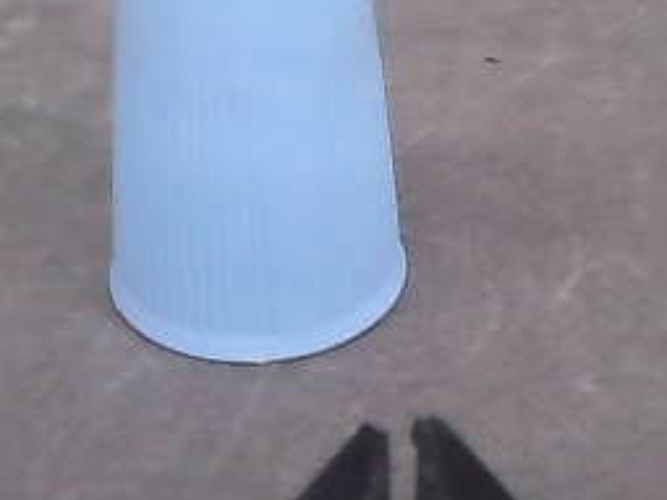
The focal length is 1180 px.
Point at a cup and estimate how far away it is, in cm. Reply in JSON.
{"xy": [257, 215], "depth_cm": 28.9}
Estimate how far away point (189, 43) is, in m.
0.270
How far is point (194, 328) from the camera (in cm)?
30.5
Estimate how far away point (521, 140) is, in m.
0.407
